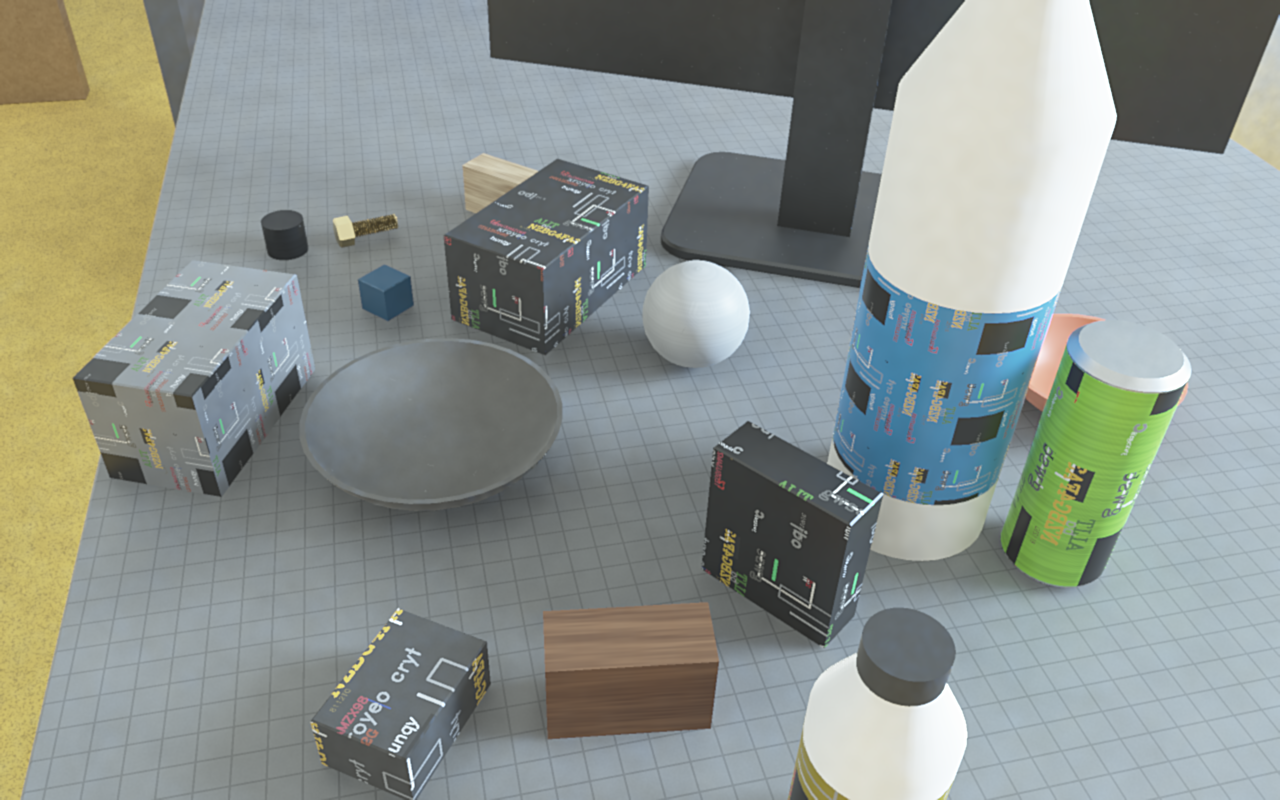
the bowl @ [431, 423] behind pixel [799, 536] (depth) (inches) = 5.6
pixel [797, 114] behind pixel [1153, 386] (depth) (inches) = 11.4
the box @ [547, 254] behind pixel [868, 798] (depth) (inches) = 11.9
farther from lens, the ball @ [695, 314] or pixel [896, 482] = ball @ [695, 314]
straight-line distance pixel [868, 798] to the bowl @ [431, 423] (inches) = 13.9
